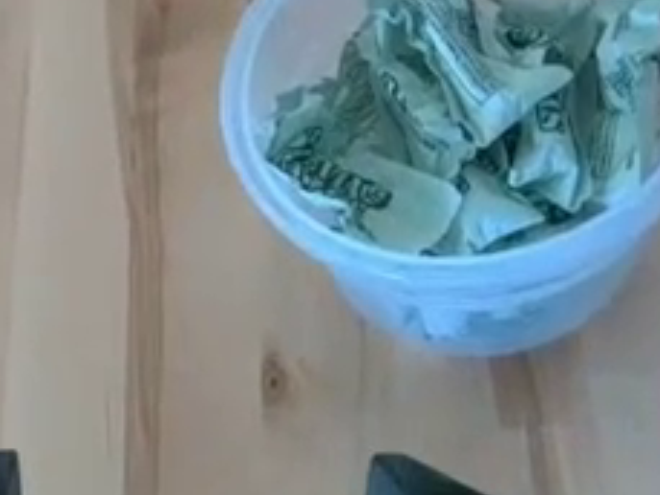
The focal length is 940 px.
Input: How far from the camera would you say pixel (x=641, y=7) is? Roughly is fine. Tell me briefly.
Output: Estimated at 213 mm.
Input: Let me know the depth of pixel (x=154, y=433). Roughly is fine. Answer in a sentence.
Output: The camera is 280 mm from pixel (x=154, y=433).
Input: Assess if pixel (x=188, y=153) is at a larger distance from the camera than pixel (x=249, y=148). (yes/no)
Output: Yes
Input: What is the distance between pixel (x=641, y=7) and pixel (x=214, y=395), measured point to point? Roughly is fine. Answer in a sentence.
Output: It's about 150 mm.
Input: I want to know how far pixel (x=494, y=280) is from the camera. Roughly is fine. Answer in a sentence.
Output: It's 194 mm away.
Input: How far does pixel (x=229, y=12) lie from the point of view of this shot? Roughly is fine. Tell me briefly.
Output: Maybe 348 mm.
Input: Using depth, how far is pixel (x=154, y=433) from pixel (x=494, y=280)? Roughly is fine. Tell me briefly.
Output: approx 130 mm
